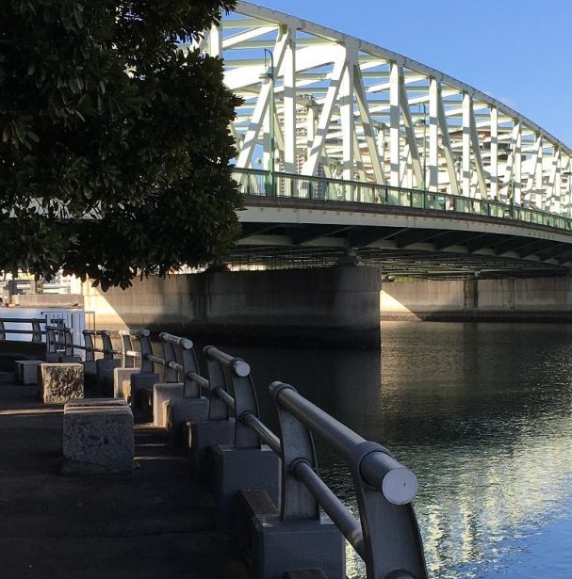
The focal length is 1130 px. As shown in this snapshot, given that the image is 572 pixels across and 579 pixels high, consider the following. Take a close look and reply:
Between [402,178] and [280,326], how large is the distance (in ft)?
66.7

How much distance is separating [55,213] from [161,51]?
1841 millimetres

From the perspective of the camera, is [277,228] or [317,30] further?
[317,30]

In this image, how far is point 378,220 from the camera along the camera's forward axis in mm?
51124

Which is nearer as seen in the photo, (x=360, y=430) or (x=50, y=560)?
(x=50, y=560)

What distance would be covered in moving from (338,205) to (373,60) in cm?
3051

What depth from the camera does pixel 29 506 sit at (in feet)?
27.5

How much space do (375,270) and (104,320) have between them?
22.9 meters

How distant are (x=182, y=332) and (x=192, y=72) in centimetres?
6017

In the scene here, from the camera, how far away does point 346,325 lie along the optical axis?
59.3 m

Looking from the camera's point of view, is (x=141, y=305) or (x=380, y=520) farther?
(x=141, y=305)

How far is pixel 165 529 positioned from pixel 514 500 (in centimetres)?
1035

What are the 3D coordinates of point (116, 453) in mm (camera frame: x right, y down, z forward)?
(-1437, 1390, 9505)

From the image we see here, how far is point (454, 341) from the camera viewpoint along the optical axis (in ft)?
216

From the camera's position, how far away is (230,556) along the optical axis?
664cm

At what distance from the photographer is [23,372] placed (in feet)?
69.5

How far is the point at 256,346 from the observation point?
6380cm

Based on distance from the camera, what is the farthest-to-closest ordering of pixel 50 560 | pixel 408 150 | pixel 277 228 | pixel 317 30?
pixel 408 150 → pixel 317 30 → pixel 277 228 → pixel 50 560

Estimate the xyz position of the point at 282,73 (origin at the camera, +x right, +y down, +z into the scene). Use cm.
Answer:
(-19, -1145, 6064)

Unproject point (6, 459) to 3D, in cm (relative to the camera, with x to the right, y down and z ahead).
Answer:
(-269, 164, 1079)

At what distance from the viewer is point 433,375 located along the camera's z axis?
40.9m

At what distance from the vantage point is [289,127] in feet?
198

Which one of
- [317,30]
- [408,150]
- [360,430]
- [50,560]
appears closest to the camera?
[50,560]
